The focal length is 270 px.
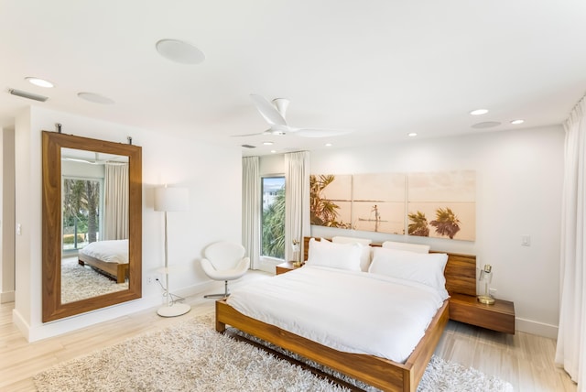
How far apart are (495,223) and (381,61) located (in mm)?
2958

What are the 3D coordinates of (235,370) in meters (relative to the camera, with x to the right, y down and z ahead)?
(-0.51, 1.57, 2.46)

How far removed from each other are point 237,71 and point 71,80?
136cm

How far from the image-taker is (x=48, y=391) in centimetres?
218

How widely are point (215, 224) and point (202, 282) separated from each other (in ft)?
3.21

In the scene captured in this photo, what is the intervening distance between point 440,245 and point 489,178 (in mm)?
1089

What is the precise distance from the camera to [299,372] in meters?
2.45

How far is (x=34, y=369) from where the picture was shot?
247 cm

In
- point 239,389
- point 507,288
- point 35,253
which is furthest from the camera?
point 507,288

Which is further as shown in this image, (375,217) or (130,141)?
(375,217)

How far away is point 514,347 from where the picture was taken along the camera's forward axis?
2.98m

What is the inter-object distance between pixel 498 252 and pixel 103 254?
5043mm

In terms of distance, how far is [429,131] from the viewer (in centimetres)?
361

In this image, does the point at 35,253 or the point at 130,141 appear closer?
the point at 35,253

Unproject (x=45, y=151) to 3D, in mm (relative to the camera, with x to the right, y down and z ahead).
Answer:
(-2624, -471, 2906)

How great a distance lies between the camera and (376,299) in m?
2.76

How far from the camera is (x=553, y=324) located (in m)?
3.22

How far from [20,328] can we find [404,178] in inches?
206

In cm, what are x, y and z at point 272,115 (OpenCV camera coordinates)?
(-17, -65, 223)

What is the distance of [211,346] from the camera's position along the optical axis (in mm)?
2838

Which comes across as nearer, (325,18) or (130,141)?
(325,18)

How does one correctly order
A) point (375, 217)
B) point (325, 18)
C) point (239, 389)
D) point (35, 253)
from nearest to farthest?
point (325, 18)
point (239, 389)
point (35, 253)
point (375, 217)

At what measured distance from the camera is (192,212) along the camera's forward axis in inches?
175
